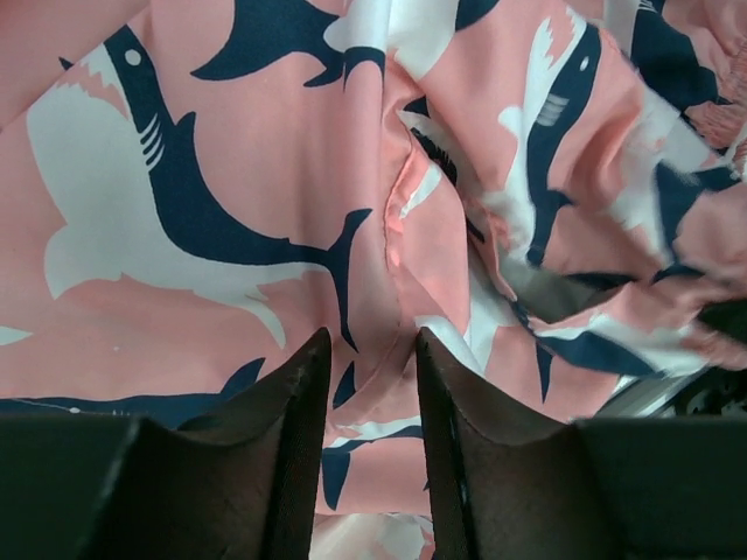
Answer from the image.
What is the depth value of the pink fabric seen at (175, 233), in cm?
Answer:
14.5 centimetres.
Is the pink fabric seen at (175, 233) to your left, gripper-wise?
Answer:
Yes.
